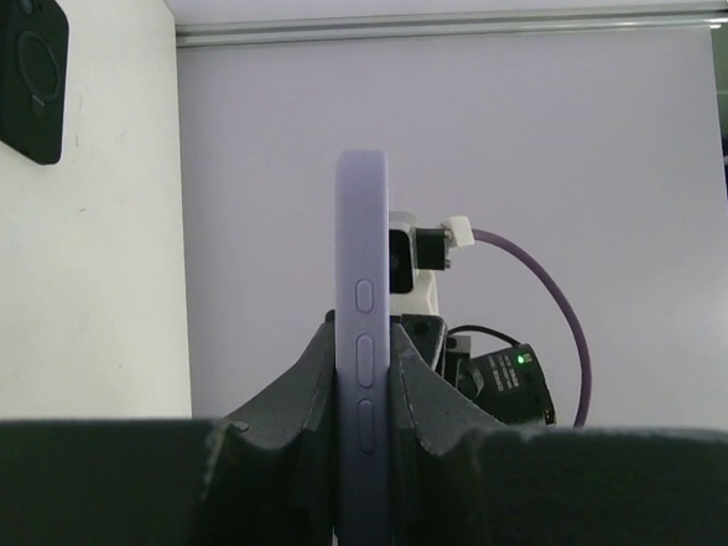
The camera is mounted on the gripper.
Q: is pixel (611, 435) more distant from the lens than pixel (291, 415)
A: No.
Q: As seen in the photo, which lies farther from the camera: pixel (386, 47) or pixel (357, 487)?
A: Pixel (386, 47) is further away.
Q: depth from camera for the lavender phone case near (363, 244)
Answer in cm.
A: Its depth is about 9.7 cm.
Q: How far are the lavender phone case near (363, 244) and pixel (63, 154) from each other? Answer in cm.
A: Looks like 45.8 cm.
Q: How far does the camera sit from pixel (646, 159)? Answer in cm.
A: About 82.7 cm from the camera.
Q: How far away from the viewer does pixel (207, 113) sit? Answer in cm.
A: It's 81.7 cm away.
